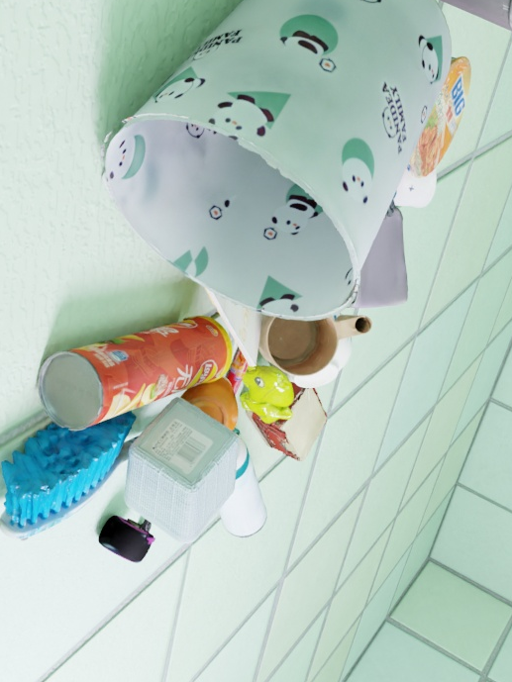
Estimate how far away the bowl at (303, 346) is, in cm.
117.0
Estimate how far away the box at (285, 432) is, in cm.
129.9
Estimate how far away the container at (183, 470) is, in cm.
89.3
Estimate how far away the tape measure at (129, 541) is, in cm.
100.1
